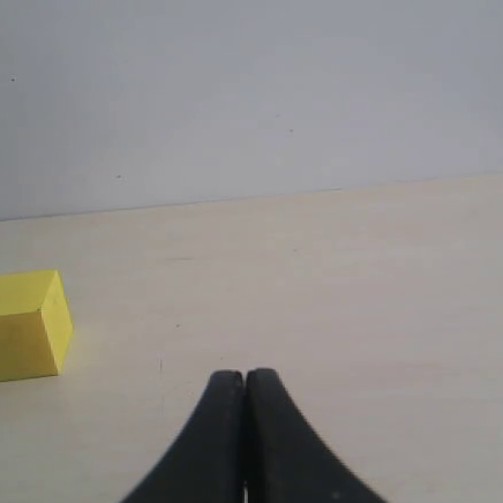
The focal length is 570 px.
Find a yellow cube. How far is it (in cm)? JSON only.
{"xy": [16, 324], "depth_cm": 39.3}
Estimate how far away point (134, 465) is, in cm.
33.3
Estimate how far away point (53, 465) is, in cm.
33.9
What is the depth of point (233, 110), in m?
0.631
